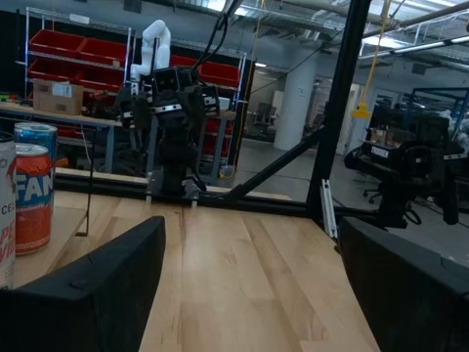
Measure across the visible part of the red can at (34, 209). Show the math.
Real size ~ 12.5 cm
Opposite edges: (34, 145), (34, 250)
Size in pixels = 250 - 145 = 105 px
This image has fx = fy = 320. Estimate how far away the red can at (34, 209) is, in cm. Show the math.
Depth = focal length * real size / size in pixels = 320 * 12.5 / 105 = 38.1 cm
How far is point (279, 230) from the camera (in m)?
0.71
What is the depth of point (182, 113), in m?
0.59
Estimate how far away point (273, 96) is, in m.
5.06
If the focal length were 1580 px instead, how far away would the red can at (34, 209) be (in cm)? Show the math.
Depth = focal length * real size / size in pixels = 1580 * 12.5 / 105 = 188.1 cm
